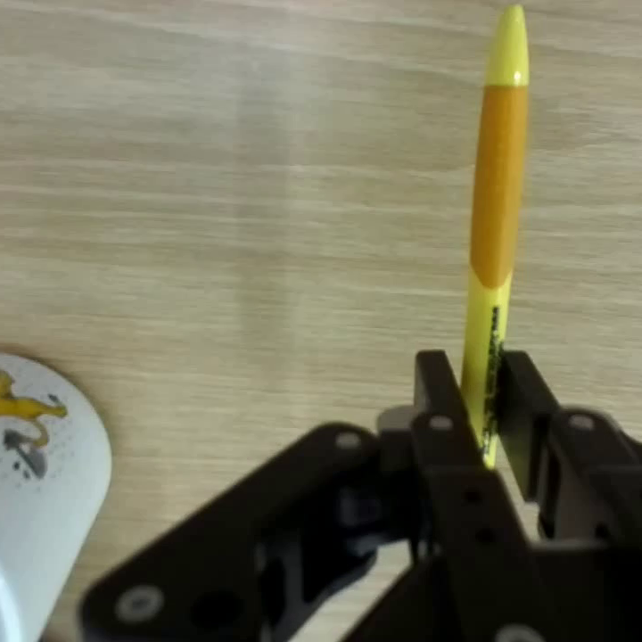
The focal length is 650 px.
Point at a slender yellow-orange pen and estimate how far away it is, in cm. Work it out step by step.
Location: (499, 170)
Edges: (471, 232), (516, 237)
Apparent span = sqrt((516 - 471)^2 + (237 - 232)^2) = 45 px
Actual span ≈ 1.0 cm
Depth = focal length * actual span / apparent span = 650 * 1.0 / 45 = 14.4 cm
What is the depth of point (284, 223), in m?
0.21
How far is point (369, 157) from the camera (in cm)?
20.3
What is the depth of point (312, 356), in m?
0.23
